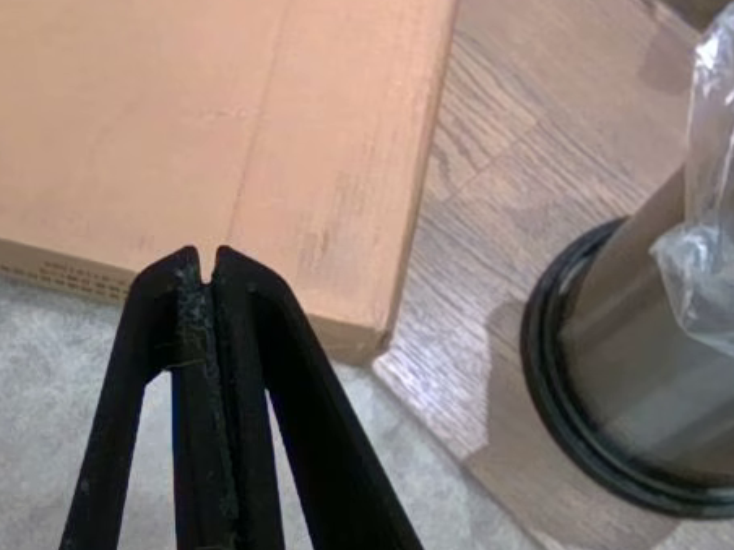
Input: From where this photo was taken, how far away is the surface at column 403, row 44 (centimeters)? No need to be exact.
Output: 85 cm
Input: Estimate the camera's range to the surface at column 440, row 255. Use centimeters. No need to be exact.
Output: 86 cm
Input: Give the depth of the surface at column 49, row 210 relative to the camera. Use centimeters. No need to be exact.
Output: 72 cm
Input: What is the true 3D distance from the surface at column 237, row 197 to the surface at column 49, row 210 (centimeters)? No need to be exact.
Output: 13 cm
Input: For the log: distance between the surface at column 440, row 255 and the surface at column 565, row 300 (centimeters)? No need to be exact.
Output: 10 cm
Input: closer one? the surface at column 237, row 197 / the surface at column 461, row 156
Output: the surface at column 237, row 197
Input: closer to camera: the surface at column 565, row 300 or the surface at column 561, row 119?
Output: the surface at column 565, row 300
